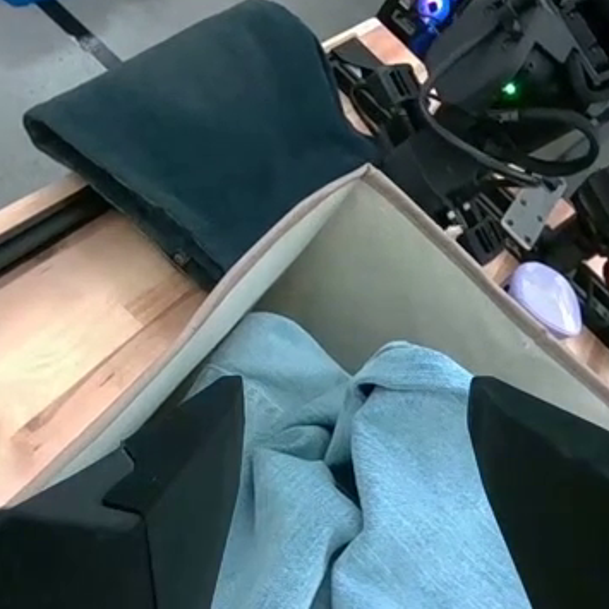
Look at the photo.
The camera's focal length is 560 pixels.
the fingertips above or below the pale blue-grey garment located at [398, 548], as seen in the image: above
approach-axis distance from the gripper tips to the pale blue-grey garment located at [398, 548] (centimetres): 7.5
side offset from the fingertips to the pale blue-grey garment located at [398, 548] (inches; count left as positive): -1.1
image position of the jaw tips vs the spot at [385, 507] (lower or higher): higher
